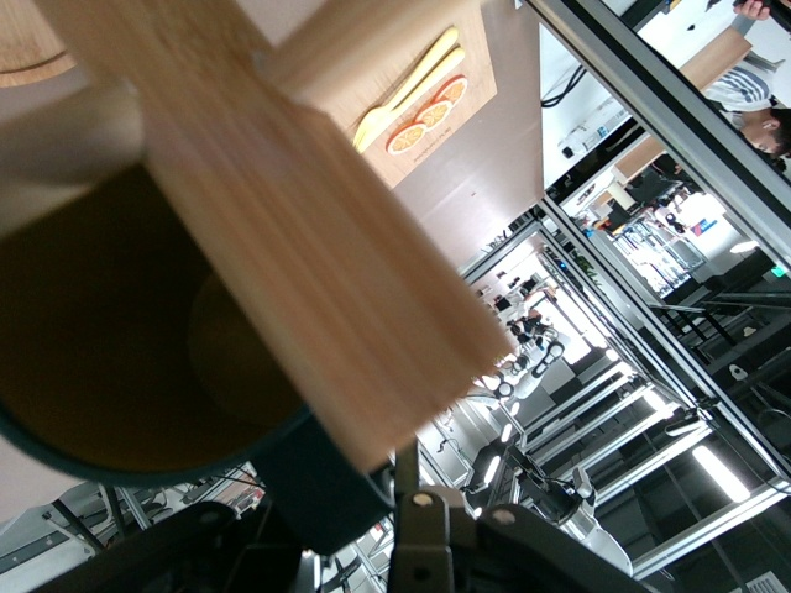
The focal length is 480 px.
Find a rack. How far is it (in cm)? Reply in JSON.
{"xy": [310, 260], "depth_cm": 7.0}
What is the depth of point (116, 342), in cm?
13.0
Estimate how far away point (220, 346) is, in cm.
17.1
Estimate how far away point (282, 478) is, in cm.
9.2
